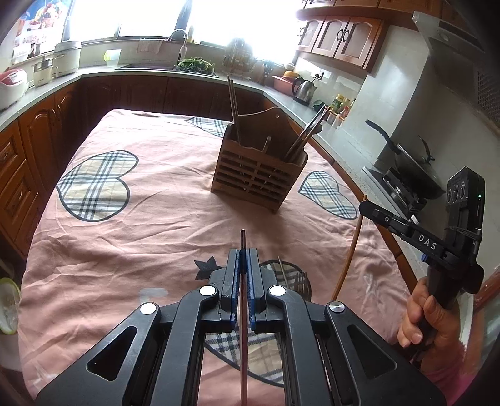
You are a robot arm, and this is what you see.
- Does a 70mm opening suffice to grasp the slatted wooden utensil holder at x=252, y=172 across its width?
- no
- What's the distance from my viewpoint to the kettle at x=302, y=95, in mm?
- 1388mm
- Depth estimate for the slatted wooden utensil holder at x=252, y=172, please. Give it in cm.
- 34.2cm
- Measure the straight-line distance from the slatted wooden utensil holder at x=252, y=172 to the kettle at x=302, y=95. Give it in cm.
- 145.5cm
